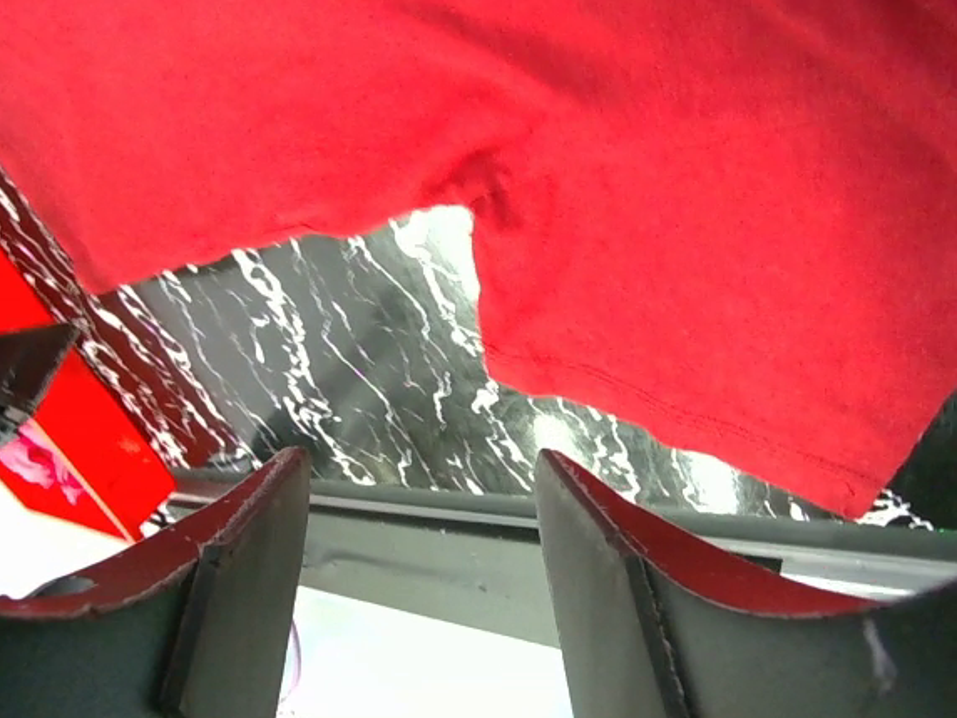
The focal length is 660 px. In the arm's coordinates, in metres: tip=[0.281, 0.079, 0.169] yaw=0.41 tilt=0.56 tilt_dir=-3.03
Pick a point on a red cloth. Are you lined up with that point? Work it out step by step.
Red cloth: at (556, 151)
Going straight down, the gripper lands at: (632, 195)
Offset right in the image ≈ -0.032 m
Offset up in the image ≈ 0.012 m
Image right, in the arm's axes = (cos(yaw), sin(yaw)) = (cos(0.41), sin(0.41)) = (0.917, 0.399)
Image up, in the arm's axes = (-sin(yaw), cos(yaw)) = (-0.399, 0.917)
Move = offset right × image right + offset up × image up = -0.032 × (0.917, 0.399) + 0.012 × (-0.399, 0.917) = (-0.034, -0.002) m
New position = tip + move = (0.281, 0.079) + (-0.034, -0.002) = (0.247, 0.077) m
Length of the move = √((-0.034)² + (-0.002)²) = 0.034 m
Lined up (within 0.02 m)? 0.034 ≥ 0.02, so no
